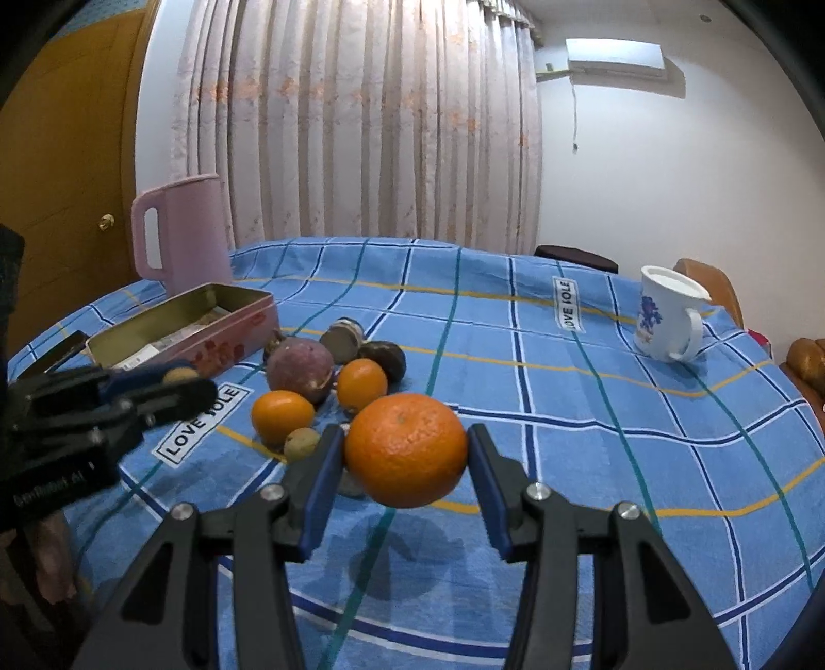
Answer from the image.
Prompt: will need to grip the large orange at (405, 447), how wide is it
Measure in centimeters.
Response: 4.2

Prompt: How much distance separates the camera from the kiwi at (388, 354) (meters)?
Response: 0.235

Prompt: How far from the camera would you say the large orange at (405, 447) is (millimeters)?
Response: 101

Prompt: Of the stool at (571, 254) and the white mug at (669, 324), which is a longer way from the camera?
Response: stool

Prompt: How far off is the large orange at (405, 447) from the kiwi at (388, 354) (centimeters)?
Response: 13.7

